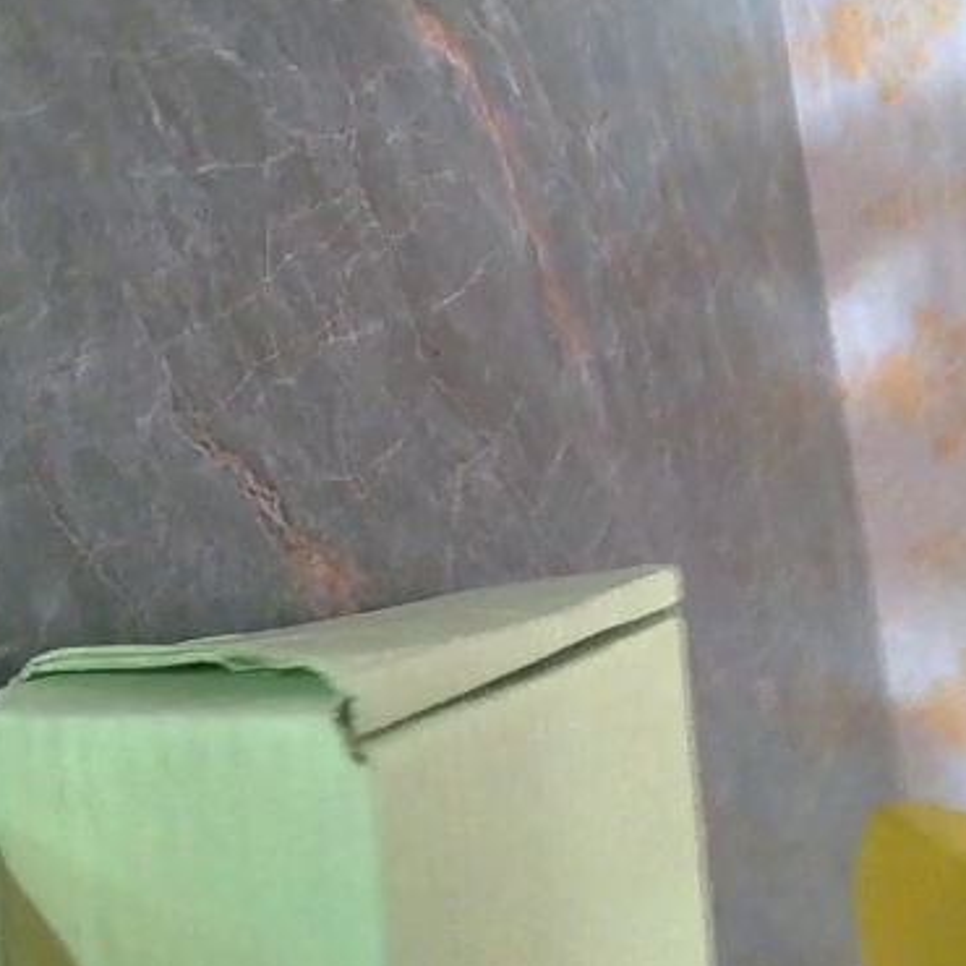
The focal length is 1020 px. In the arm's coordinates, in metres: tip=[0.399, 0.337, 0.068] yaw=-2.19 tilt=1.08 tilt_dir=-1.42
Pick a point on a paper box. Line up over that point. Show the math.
Paper box: pixel (358, 860)
Spot straight below the gripper: (416, 855)
Gap right in the picture ≈ -0.016 m
Gap up in the picture ≈ 0.002 m
Picture right, in the arm's axes = (cos(yaw), sin(yaw)) = (cos(-2.19), sin(-2.19)) = (-0.580, -0.814)
Picture up, in the arm's axes = (-sin(yaw), cos(yaw)) = (0.814, -0.580)
Move = gap right * picture right + gap up * picture up = -0.016 * (-0.580, -0.814) + 0.002 * (0.814, -0.580) = (0.011, 0.012) m
New position = tip + move = (0.399, 0.337) + (0.011, 0.012) = (0.410, 0.349) m
Length of the move = sqrt(0.011^2 + 0.012^2) = 0.016 m
Already lined up (within 0.02 m)? 0.016 < 0.02, so yes
